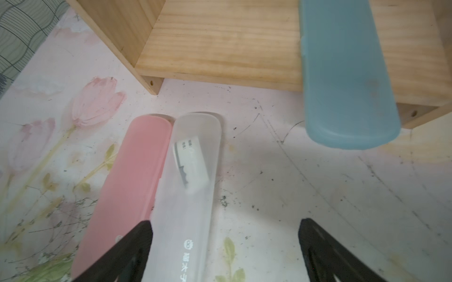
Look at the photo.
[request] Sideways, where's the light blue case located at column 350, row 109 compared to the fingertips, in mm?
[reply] Probably 117 millimeters right.
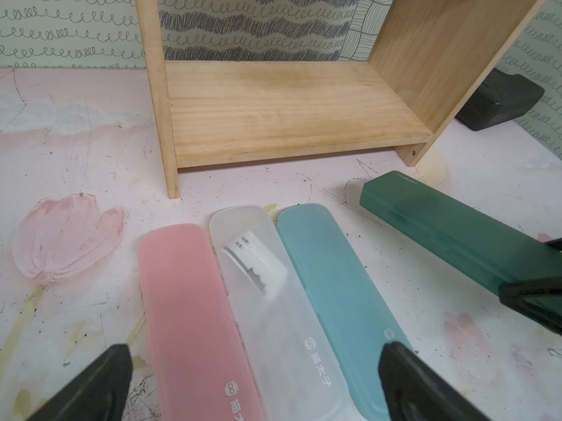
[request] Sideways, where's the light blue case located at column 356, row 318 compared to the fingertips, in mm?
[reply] Probably 101 millimeters right.
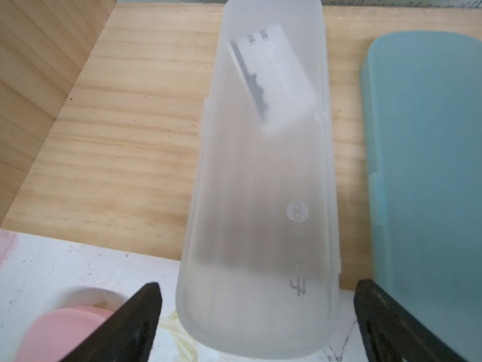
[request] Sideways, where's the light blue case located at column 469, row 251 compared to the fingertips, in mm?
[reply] Probably 95 millimeters right.
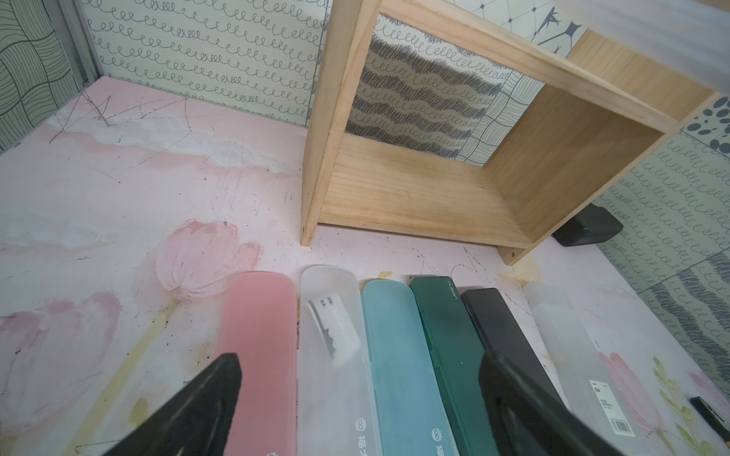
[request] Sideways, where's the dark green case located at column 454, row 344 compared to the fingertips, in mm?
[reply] Probably 117 millimeters right.
